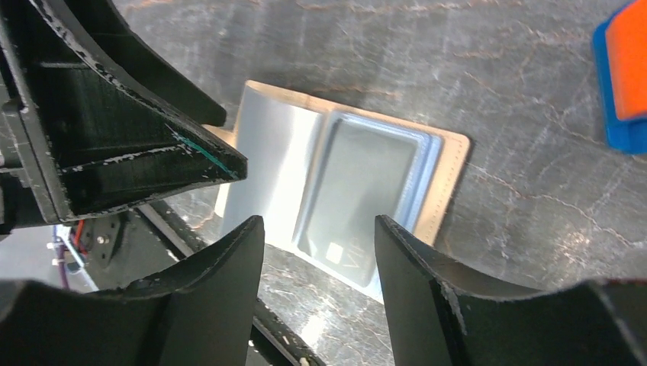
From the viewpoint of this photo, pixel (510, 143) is 0.160 meters away.
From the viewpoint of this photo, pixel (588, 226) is 0.145 meters away.
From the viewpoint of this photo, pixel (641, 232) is 0.136 meters away.
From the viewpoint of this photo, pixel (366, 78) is 0.199 meters away.
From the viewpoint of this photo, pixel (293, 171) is 0.225 meters away.
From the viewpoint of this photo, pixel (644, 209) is 0.135 meters away.
